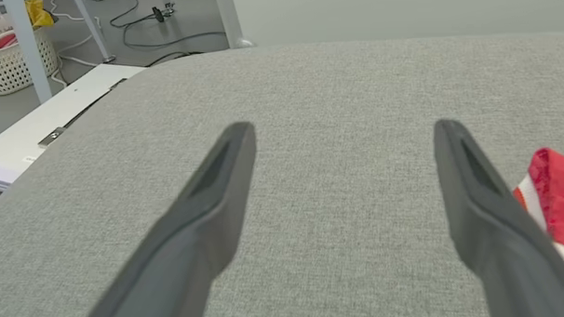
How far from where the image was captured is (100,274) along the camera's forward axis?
275 millimetres

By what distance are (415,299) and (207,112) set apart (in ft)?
0.76

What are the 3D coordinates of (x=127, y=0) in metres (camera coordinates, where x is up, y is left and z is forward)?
(0.643, 0.622, 1.837)

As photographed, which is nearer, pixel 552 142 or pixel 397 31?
pixel 552 142

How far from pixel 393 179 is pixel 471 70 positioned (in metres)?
0.14

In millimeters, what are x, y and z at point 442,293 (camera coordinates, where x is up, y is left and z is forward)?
(-63, -75, 213)

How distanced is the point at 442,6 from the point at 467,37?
0.23m

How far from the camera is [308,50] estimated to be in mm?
447

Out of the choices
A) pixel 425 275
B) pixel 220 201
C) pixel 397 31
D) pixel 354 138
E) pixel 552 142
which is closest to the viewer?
pixel 220 201

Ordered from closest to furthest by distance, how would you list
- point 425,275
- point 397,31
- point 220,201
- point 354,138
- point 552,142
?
point 220,201
point 425,275
point 552,142
point 354,138
point 397,31

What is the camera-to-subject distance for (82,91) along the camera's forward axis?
0.90 meters

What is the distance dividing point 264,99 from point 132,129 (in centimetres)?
11.5

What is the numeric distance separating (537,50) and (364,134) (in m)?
0.18

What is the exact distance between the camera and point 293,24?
70.6 centimetres

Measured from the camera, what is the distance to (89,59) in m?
1.43

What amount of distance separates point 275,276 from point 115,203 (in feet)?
0.45

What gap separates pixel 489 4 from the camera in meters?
0.58

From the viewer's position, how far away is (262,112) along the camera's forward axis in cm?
35.7

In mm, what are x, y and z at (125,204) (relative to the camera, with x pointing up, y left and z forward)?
(-30, 103, 315)

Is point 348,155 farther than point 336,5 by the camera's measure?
No

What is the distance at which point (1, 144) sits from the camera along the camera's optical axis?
0.80 metres

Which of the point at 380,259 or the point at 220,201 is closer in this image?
the point at 220,201

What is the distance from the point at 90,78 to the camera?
0.94 meters
